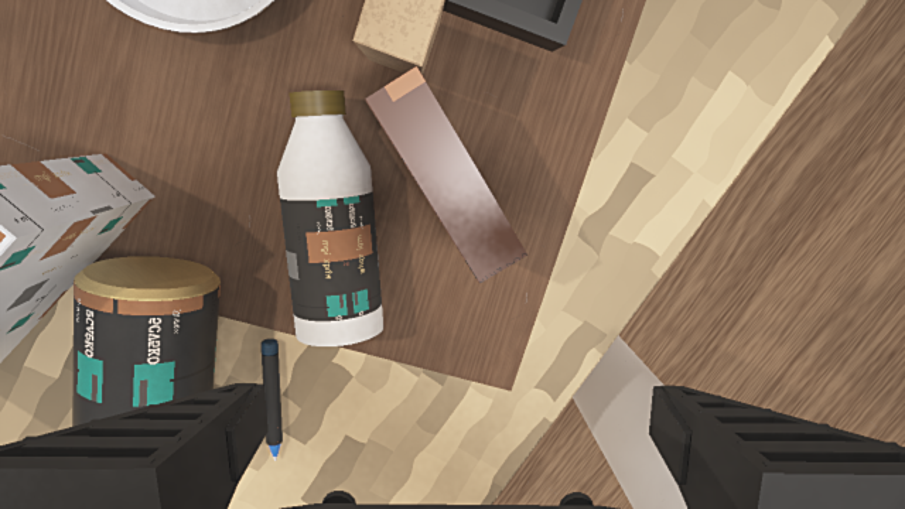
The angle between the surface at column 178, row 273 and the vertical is 0 degrees.
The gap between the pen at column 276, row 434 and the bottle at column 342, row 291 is 2.6 centimetres.
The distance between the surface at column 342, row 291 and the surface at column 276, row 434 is 12.9 centimetres.
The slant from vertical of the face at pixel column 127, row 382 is 81 degrees.
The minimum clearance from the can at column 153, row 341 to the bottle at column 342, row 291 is 4.0 centimetres.
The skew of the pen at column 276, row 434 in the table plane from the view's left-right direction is 89 degrees.
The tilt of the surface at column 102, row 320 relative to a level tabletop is 14 degrees.
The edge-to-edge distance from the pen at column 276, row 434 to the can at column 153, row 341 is 2.8 centimetres.
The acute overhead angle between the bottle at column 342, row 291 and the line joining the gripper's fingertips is 87 degrees.
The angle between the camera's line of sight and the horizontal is 77 degrees.
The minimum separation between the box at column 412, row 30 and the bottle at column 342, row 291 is 2.2 centimetres.
